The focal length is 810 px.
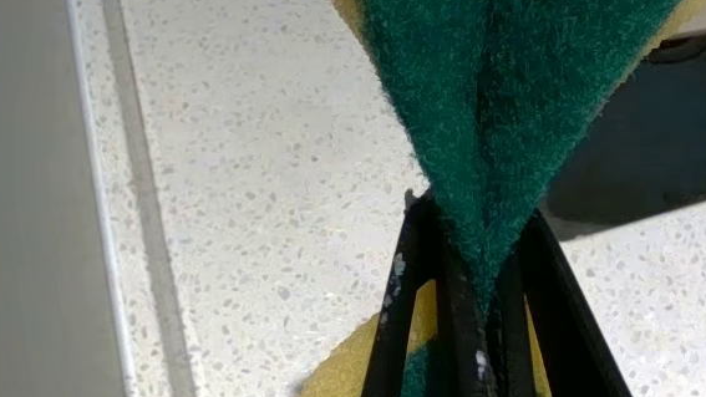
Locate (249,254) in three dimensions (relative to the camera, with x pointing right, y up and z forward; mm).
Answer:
(-45, -25, 362)

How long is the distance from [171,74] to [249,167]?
74 mm

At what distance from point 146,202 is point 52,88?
0.062 metres

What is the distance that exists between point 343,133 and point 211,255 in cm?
8.7

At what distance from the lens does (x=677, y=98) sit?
0.674m

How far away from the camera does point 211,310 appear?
0.350m

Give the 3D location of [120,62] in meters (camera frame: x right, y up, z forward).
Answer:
(-0.116, 0.067, 0.417)

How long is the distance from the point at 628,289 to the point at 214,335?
17.8cm

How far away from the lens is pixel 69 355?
268 millimetres

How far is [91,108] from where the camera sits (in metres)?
0.393

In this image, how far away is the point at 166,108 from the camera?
41.0 cm

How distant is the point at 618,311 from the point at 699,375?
4.1 centimetres

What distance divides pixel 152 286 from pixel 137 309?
12 millimetres

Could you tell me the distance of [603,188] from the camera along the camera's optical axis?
2.022 ft

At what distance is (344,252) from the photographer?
0.358 metres

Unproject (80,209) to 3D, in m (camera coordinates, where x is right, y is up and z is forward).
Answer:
(-0.110, -0.005, 0.335)

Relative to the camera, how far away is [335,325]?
337mm

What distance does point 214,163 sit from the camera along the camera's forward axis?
0.390 metres
